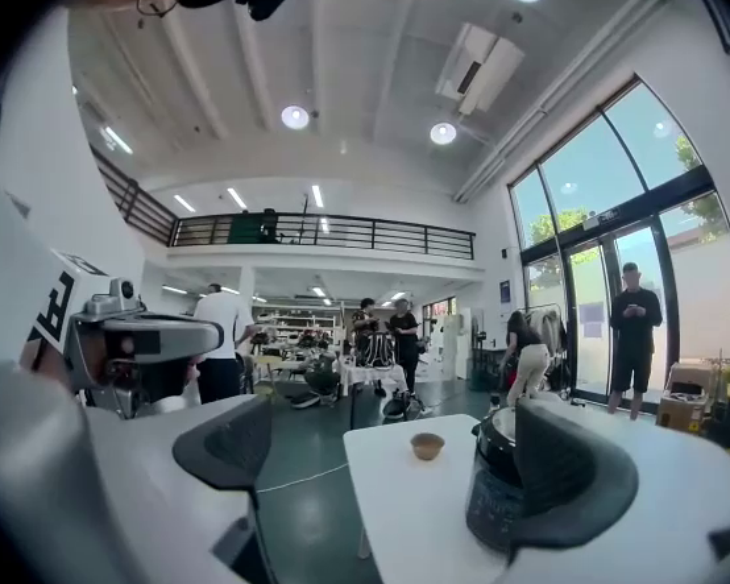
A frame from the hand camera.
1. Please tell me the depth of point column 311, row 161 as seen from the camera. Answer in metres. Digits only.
5.54
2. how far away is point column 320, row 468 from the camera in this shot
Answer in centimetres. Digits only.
153
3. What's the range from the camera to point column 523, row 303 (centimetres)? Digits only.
383
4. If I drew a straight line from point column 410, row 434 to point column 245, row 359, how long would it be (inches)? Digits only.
100
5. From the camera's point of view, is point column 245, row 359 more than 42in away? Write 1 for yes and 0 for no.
1
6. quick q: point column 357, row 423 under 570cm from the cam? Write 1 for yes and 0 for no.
1
